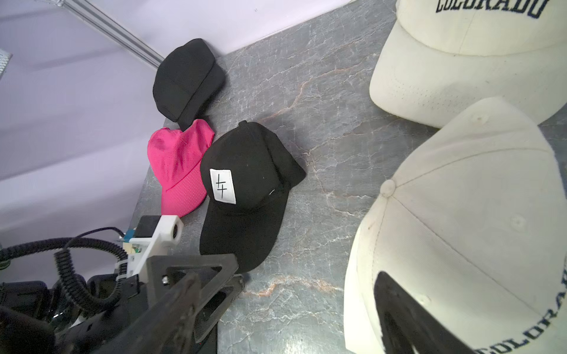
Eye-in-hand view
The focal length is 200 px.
### Judged from the camera's view, is the sentence 'the black fabric baseball cap @ <251, 172> is not on the gripper's left' false or true?
a) true
b) false
b)

### To move the pink cap @ <176, 148> closer to the middle of the picture, which way would it have to go, right or left?
a) left
b) right
b)

### Which of the image's two halves, right or left, should you print if you want the pink cap @ <176, 148> in the print?
a) right
b) left
b)

### In a depth image where larger numbers mean farther from the camera, which would have the larger value, the black fabric baseball cap @ <251, 172> or the pink cap @ <176, 148>?
a) the pink cap
b) the black fabric baseball cap
a)

